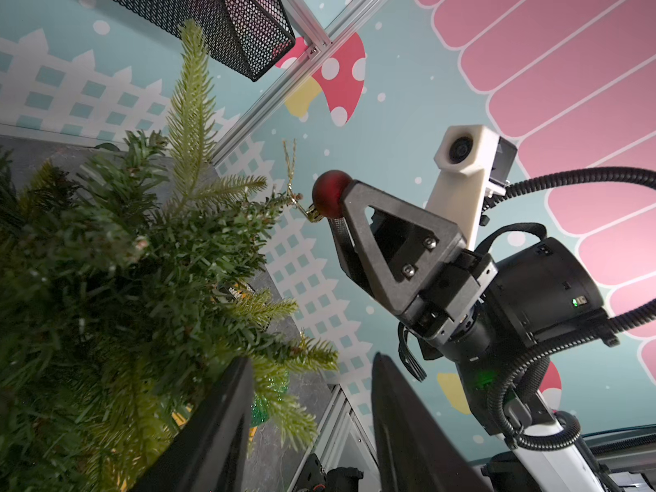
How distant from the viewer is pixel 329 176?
167 mm

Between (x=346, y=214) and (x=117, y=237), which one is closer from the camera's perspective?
(x=117, y=237)

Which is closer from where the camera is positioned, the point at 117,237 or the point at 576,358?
the point at 117,237

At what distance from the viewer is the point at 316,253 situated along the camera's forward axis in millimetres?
758

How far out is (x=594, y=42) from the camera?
1.703 feet

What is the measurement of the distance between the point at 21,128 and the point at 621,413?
1203 millimetres

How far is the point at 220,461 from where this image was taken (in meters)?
0.066

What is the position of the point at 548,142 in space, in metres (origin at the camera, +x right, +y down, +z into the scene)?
(0.416, -0.185, 0.560)

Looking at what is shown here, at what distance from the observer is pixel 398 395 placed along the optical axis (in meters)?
0.074

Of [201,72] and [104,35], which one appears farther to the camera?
[104,35]

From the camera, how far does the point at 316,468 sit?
0.600 meters

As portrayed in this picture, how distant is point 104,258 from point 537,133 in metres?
0.706

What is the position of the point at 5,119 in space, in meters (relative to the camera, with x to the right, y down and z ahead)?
(-0.490, -0.180, 0.372)

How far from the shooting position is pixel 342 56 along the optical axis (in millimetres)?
650

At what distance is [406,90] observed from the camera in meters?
0.622

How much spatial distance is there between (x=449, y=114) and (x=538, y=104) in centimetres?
15.1

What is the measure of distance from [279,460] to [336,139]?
2.218 feet
